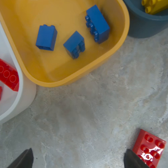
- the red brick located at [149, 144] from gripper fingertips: 0.135 m
